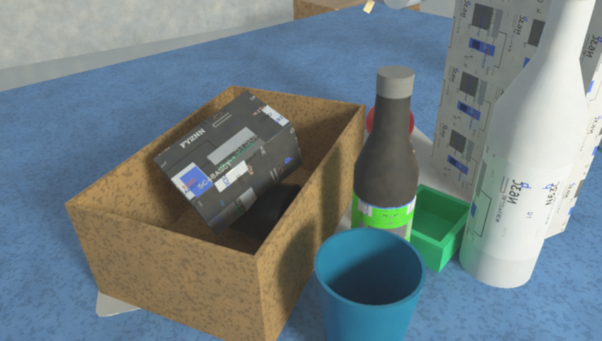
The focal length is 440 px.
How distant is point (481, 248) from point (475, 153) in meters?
0.157

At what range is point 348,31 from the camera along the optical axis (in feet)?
4.148

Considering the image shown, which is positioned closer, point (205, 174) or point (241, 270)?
point (241, 270)

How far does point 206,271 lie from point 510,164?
28.2cm

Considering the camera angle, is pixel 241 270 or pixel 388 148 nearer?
pixel 241 270

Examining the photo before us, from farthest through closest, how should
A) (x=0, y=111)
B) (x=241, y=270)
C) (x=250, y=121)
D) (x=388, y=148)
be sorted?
(x=0, y=111)
(x=250, y=121)
(x=388, y=148)
(x=241, y=270)

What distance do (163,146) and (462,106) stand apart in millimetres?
376

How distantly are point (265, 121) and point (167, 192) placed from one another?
16.7cm

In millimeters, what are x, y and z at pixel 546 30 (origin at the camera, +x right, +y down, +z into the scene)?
(197, -111, 348)

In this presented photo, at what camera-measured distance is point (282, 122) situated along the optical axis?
450 mm

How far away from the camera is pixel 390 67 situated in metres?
0.361

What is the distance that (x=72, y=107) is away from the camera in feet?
2.854

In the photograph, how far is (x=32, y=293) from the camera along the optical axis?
0.471 metres

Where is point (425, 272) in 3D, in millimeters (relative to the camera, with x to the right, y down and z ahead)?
(95, 78, 332)

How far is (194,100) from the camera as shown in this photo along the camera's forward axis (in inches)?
34.80

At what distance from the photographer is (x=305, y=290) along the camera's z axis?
0.464 m

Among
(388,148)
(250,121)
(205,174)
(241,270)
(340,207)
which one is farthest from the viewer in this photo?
(340,207)

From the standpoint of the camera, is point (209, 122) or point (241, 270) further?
point (209, 122)

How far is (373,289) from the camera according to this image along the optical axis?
40.1 cm

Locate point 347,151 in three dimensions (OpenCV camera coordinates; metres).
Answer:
(0.056, -0.022, 0.521)

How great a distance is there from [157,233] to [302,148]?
0.306 meters

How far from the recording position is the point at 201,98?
892 mm

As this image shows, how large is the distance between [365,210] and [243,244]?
0.181 metres
